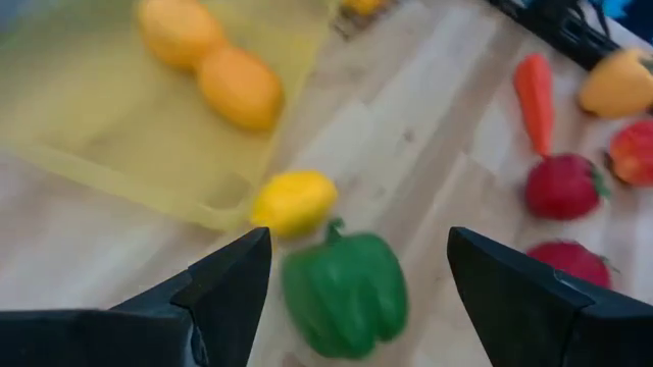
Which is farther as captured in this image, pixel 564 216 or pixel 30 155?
pixel 564 216

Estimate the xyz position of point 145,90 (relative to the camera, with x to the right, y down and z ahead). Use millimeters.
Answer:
(-165, -87, 293)

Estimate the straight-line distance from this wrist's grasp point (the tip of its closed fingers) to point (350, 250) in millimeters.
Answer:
99

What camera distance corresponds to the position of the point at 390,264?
215mm

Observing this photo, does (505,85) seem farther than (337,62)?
Yes

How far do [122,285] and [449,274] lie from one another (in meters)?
0.259

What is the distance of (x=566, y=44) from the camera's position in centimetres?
48.8

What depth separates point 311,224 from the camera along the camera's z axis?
0.820 ft

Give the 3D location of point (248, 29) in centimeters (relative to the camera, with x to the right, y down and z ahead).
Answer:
(-8.8, -17.2, 35.7)

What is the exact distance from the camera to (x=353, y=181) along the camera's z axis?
12.20 inches

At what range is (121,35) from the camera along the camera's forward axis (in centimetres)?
30.6

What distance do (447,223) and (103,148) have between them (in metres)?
0.306

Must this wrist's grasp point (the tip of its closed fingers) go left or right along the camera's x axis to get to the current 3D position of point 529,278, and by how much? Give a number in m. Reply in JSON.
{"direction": "right", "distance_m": 0.032}

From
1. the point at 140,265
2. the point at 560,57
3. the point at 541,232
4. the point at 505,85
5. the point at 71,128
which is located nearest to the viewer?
the point at 140,265

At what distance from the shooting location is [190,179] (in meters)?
0.271

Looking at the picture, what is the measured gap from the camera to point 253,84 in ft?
0.867

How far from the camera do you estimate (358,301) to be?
196 mm

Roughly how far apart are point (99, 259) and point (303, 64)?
25.9 centimetres

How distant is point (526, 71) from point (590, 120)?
0.122 m

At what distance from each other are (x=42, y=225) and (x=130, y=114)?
0.351ft

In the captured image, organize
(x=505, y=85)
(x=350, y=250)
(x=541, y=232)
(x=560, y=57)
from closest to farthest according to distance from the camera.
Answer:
(x=350, y=250) < (x=541, y=232) < (x=505, y=85) < (x=560, y=57)

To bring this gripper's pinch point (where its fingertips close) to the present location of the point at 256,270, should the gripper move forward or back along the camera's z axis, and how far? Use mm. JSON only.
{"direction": "back", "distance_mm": 20}

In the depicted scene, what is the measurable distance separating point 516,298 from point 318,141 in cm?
26.1

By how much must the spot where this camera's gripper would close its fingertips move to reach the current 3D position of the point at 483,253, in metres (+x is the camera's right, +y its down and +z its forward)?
(0.030, -0.002, -0.025)

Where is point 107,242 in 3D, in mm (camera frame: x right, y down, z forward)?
(-160, 40, 236)

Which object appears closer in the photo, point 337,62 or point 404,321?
point 404,321

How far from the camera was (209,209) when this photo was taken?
0.866 feet
